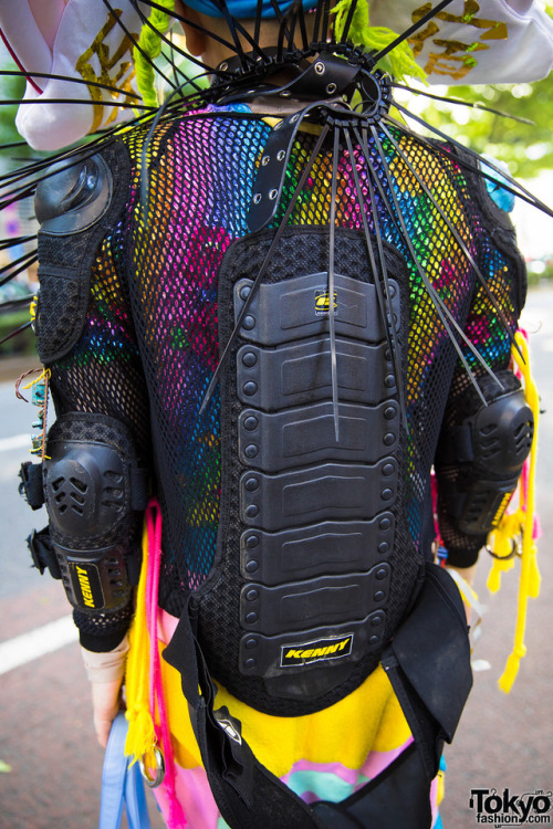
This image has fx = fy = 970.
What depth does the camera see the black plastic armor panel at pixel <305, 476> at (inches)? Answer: 37.4
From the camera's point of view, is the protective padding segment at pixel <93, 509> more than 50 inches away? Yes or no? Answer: No.
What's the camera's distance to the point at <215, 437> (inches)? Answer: 37.9
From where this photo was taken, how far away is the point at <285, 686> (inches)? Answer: 40.3
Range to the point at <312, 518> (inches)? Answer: 38.0
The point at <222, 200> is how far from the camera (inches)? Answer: 36.9
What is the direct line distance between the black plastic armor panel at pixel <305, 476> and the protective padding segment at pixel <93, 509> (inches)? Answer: 9.0
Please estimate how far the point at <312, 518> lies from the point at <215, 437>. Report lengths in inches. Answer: 5.0
